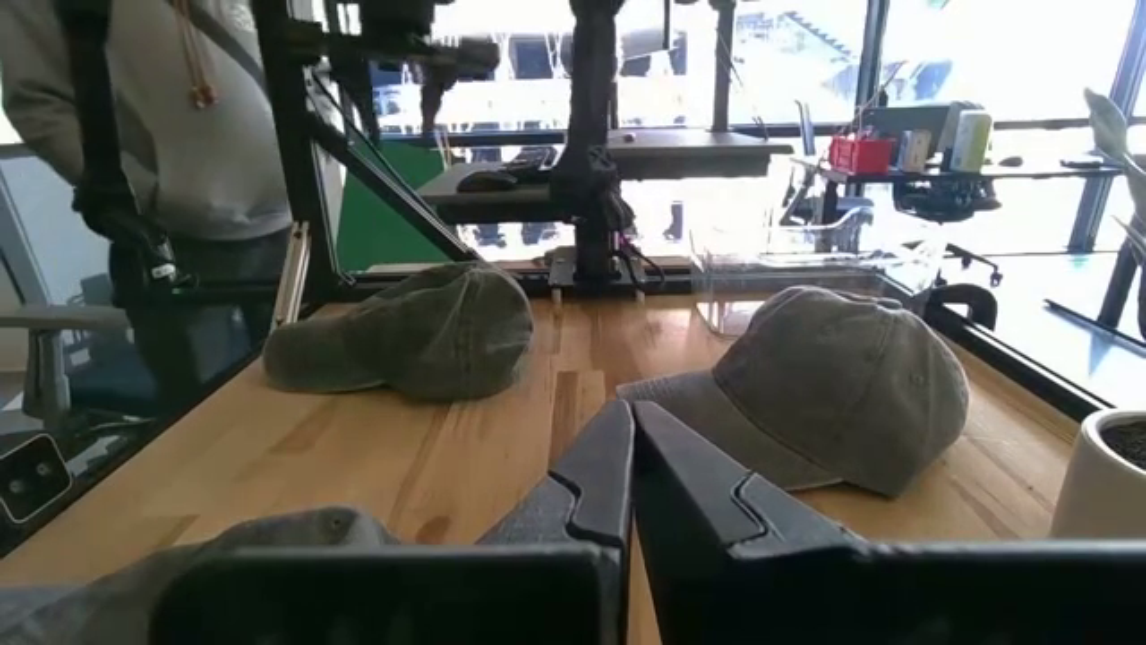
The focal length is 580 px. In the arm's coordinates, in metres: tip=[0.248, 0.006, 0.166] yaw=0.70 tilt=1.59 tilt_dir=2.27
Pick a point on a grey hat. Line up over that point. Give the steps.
Grey hat: at (97, 611)
Where the gripper would land: below the picture
Error right in the picture ≈ -0.209 m
Error up in the picture ≈ 0.079 m
Picture right, in the arm's axes = (cos(yaw), sin(yaw)) = (cos(0.70), sin(0.70)) = (0.765, 0.644)
Picture up, in the arm's axes = (-sin(yaw), cos(yaw)) = (-0.644, 0.765)
Move = error right × picture right + error up × picture up = -0.209 × (0.765, 0.644) + 0.079 × (-0.644, 0.765) = (-0.211, -0.074) m
Goal = tip + move = (0.248, 0.006) + (-0.211, -0.074) = (0.037, -0.068) m
Length of the move = √((-0.211)² + (-0.074)²) = 0.224 m
Lined up before the move (within 0.02 m)? 0.224 ≥ 0.02, so no
